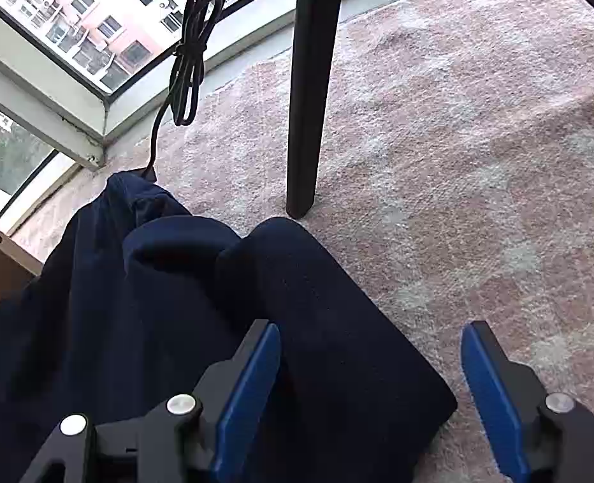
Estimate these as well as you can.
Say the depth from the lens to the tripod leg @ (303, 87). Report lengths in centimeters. 15.9 cm
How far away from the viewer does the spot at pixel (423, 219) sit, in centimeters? 17.4 cm
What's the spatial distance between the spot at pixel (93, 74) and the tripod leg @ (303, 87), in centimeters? 31.2 cm
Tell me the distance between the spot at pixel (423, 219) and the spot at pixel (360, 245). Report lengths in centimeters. 3.3 cm
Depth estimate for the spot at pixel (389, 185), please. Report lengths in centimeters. 19.0 cm
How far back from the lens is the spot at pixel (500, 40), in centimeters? 18.3 cm
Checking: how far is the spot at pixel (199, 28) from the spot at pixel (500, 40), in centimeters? 16.5 cm
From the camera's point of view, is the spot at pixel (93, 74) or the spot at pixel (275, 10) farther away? the spot at pixel (93, 74)
